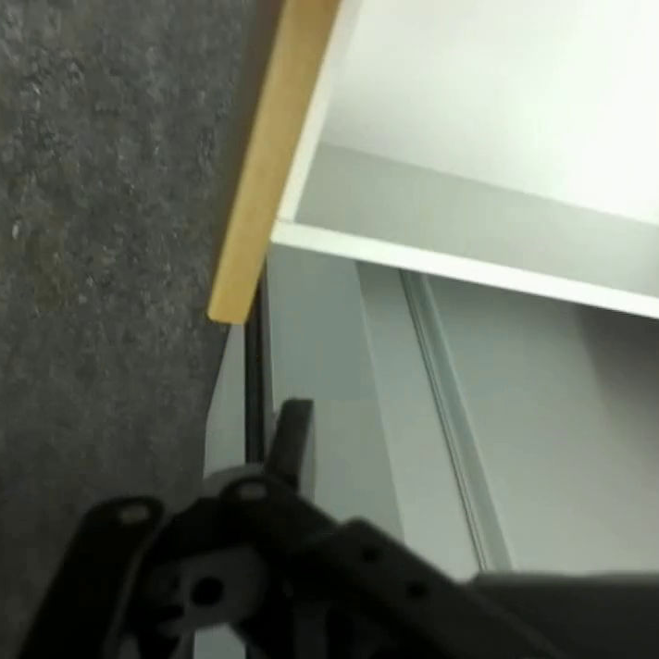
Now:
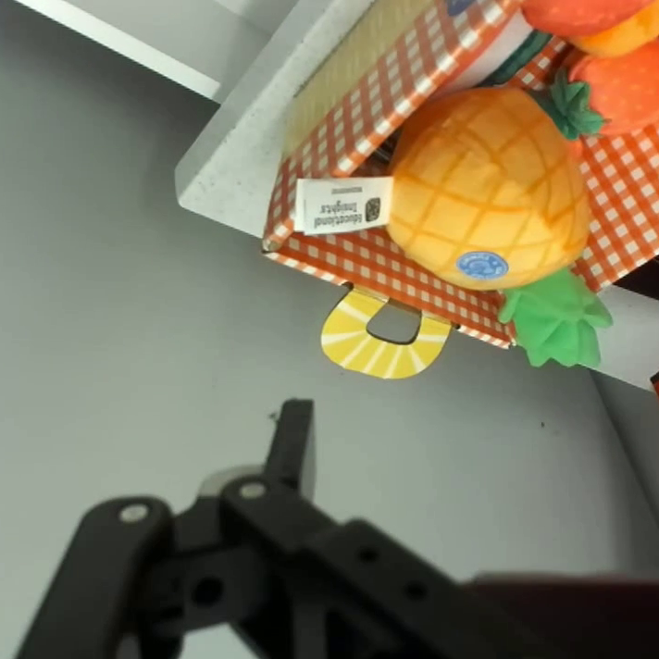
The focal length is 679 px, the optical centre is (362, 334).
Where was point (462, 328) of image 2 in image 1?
out of view
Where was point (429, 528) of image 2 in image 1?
out of view
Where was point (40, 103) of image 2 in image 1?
[498, 359]
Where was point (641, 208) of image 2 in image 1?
out of view
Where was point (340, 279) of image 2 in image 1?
out of view
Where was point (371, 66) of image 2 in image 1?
out of view
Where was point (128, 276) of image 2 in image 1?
[643, 522]
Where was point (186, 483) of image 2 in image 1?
out of view
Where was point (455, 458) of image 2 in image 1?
out of view
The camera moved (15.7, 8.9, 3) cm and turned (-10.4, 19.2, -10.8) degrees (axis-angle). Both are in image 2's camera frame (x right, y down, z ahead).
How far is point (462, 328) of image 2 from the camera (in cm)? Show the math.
In image 1: out of view, so can't triangulate
Depth: about 35.1 cm
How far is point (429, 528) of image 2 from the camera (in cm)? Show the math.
In image 1: out of view, so can't triangulate
Depth: about 49.9 cm
